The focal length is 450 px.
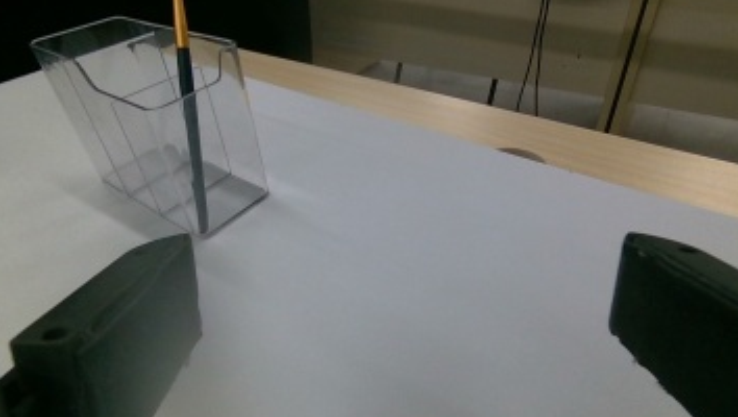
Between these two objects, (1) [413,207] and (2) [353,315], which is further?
(1) [413,207]

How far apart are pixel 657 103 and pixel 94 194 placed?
1.36 meters

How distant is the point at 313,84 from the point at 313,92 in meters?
0.02

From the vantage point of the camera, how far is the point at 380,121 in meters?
0.38

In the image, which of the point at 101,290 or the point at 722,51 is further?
the point at 722,51

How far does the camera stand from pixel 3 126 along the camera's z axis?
42.1 centimetres

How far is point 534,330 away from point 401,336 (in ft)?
0.20

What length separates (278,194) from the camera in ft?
0.99

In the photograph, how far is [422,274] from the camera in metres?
0.24

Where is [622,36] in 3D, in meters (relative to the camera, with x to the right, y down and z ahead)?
(0.658, -0.446, 1.190)

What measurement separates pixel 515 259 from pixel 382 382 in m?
0.10

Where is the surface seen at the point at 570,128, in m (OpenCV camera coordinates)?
(0.170, -0.068, 0.386)

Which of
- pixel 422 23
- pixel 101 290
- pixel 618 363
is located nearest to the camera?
pixel 101 290

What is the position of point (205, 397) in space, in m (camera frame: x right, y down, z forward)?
(-0.069, 0.080, 0.187)

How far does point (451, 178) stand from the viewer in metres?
0.30

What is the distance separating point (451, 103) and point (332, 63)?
5.393 ft

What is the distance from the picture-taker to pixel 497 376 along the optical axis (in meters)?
0.19

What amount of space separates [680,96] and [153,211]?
52.70 inches

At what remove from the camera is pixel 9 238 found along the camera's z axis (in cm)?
28.3

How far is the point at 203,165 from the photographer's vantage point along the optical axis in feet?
0.82

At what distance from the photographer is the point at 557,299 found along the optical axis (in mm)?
217

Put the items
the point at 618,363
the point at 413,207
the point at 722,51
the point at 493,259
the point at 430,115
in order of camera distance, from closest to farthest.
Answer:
the point at 618,363 → the point at 493,259 → the point at 413,207 → the point at 430,115 → the point at 722,51
